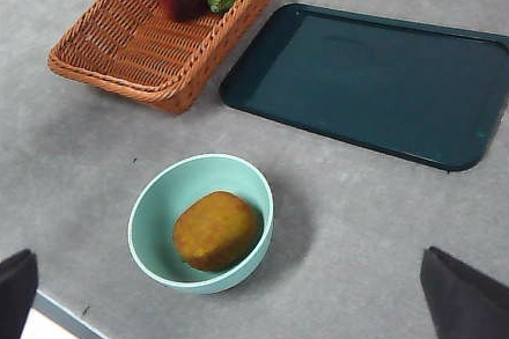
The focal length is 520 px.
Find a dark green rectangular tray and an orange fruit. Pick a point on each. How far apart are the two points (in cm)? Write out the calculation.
Dark green rectangular tray: pixel (373, 81), depth ≈ 51.7 cm
Orange fruit: pixel (216, 231), depth ≈ 40.9 cm
Offset across the image ≈ 20.0 cm
Depth offset = 51.7 - 40.9 = 10.8 cm
Straight-line distance = √(offset across the image² + depth offset²) = √(20.0² + 10.8²) = 22.7 cm
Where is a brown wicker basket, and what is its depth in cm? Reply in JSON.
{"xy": [156, 36], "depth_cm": 64.5}
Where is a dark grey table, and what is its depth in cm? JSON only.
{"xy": [405, 211], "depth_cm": 42.8}
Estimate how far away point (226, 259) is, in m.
0.413
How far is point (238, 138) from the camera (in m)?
0.523
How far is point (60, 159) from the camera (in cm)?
57.0
